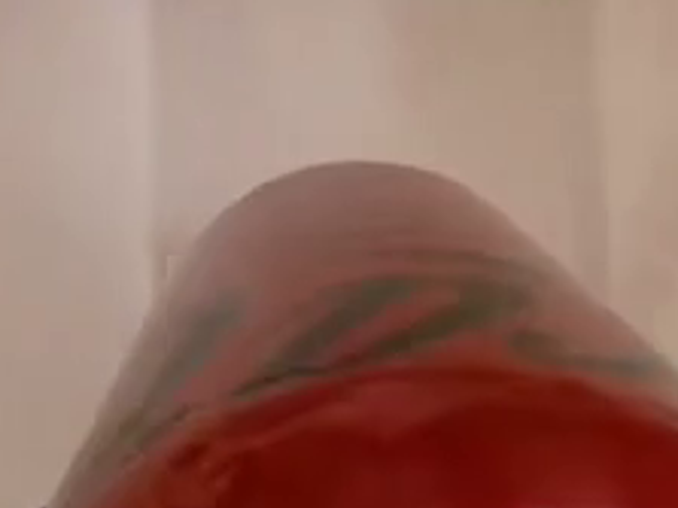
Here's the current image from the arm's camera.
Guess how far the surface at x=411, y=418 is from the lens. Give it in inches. 2.5 in.
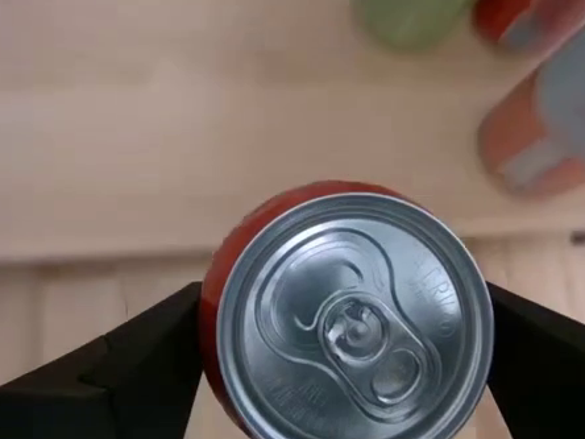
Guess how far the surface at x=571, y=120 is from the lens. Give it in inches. 7.3 in.
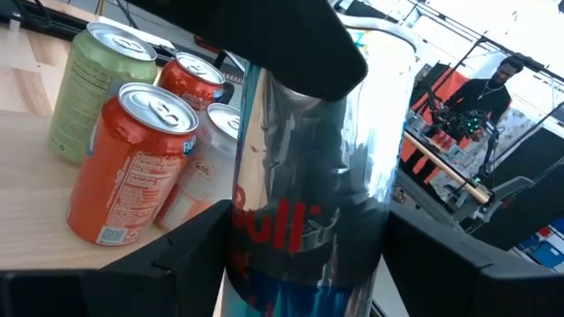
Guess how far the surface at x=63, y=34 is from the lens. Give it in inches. 20.0 in.
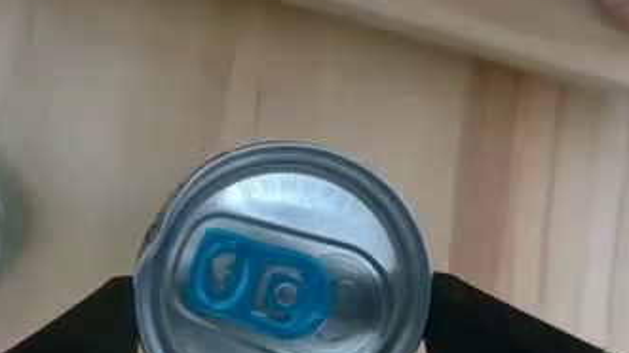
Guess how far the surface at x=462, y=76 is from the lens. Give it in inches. 12.0 in.
